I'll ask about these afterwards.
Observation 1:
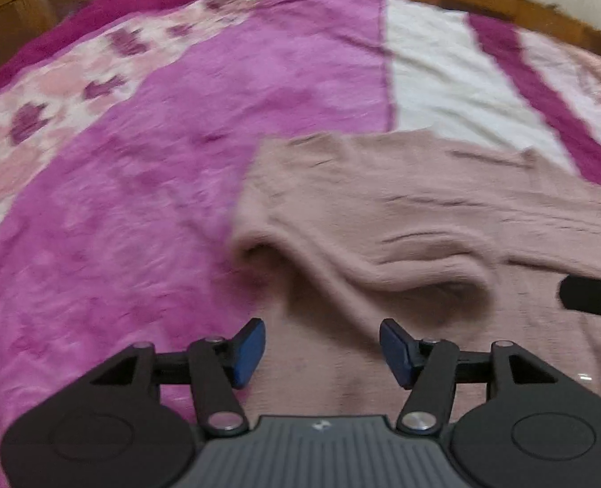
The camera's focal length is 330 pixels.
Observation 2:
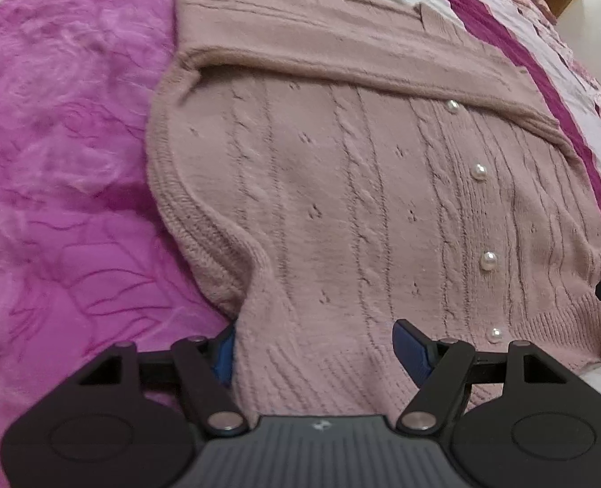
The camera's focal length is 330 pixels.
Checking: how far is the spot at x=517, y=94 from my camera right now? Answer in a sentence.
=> The spot at x=517, y=94 is at a depth of 0.298 meters.
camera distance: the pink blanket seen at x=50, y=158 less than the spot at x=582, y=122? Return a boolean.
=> True
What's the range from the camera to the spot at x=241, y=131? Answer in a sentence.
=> The estimated depth of the spot at x=241, y=131 from the camera is 0.183 meters.
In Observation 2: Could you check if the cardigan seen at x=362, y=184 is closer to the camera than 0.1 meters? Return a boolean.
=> False
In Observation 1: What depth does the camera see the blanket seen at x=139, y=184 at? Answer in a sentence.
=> The camera's distance to the blanket seen at x=139, y=184 comes out to 0.287 meters.
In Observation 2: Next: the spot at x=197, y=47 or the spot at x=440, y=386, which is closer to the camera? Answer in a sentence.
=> Of the spot at x=197, y=47 and the spot at x=440, y=386, the lower depth value goes to the spot at x=440, y=386.
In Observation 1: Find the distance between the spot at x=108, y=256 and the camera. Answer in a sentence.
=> From the look of it, the spot at x=108, y=256 is 0.231 meters from the camera.
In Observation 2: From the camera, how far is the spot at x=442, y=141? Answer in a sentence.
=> The spot at x=442, y=141 has a depth from the camera of 0.224 meters.
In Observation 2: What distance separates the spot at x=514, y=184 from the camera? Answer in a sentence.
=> Measured from the camera, the spot at x=514, y=184 is 0.227 meters away.
